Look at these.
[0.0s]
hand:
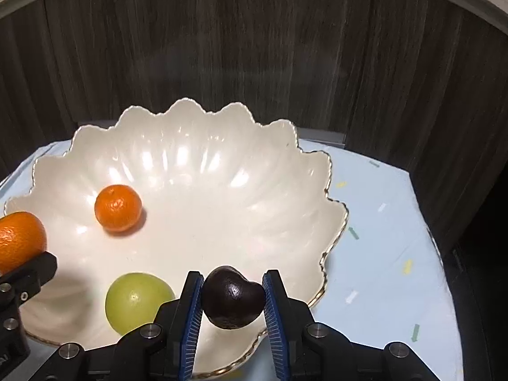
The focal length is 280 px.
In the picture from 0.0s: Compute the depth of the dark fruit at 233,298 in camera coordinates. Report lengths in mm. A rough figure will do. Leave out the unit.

100

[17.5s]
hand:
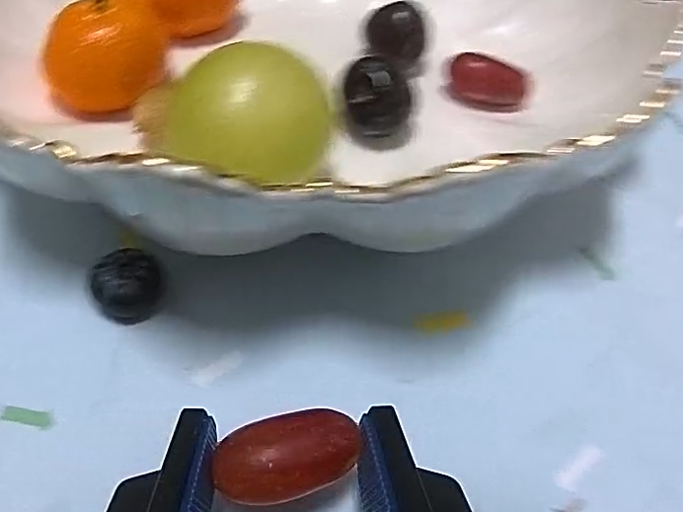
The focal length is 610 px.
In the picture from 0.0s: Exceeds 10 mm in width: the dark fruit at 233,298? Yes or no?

yes

